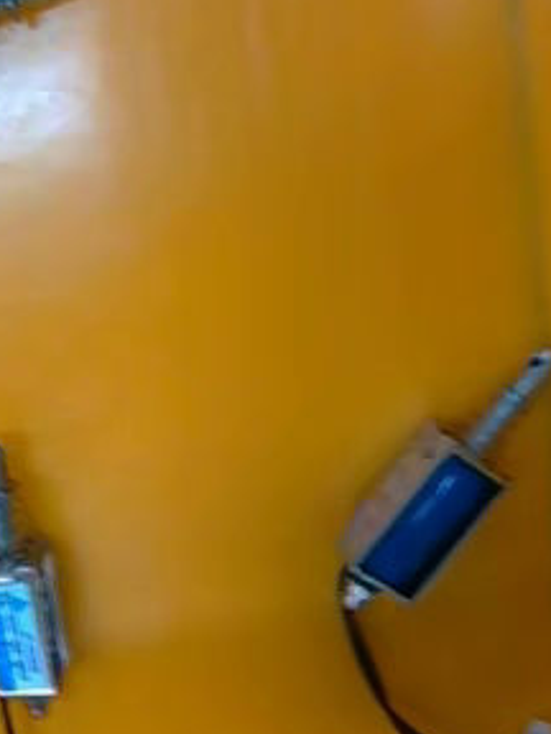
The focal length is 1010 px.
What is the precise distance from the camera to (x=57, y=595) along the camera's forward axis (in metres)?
0.20

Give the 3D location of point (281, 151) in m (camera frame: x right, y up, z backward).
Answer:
(0.000, 0.037, -0.184)

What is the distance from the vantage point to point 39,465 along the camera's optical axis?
197mm

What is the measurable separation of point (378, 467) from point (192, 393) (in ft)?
0.13

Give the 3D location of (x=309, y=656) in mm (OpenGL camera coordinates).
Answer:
(8, -61, -210)

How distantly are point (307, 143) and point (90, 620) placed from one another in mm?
104

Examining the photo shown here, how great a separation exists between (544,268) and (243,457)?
64 mm

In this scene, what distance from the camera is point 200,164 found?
184mm

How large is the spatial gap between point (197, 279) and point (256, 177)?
21 mm

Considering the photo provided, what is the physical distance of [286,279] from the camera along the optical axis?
0.19 meters

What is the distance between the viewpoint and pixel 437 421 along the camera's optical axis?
0.20m

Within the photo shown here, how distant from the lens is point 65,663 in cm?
20.2

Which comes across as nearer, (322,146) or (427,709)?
(322,146)

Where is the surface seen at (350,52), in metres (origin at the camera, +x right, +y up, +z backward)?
(0.012, 0.052, -0.181)

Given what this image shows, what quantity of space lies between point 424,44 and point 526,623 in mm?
113

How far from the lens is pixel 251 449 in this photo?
19.8cm

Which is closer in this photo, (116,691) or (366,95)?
(366,95)

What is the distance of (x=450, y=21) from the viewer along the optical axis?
0.18m

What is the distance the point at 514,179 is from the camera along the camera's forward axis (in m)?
0.19

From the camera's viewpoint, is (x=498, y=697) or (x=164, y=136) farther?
(x=498, y=697)

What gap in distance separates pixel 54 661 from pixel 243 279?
85 millimetres
